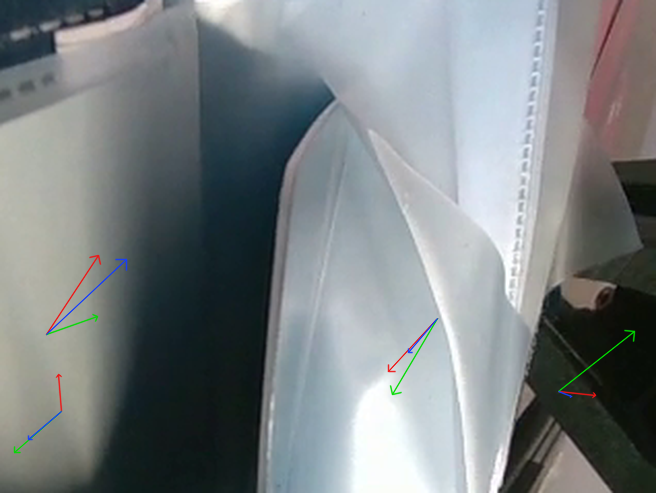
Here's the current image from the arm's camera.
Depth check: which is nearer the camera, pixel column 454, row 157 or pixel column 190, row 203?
Pixel column 190, row 203
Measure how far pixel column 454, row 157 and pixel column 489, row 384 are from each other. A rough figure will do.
0.04m
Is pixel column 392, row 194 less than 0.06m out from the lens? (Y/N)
N
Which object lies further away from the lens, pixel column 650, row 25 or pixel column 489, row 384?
Pixel column 650, row 25
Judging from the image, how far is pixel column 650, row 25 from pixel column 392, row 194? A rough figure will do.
0.42m
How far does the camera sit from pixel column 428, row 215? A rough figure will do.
0.11m
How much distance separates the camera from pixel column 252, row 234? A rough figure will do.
0.10m
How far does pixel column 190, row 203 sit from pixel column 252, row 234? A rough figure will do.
0.01m
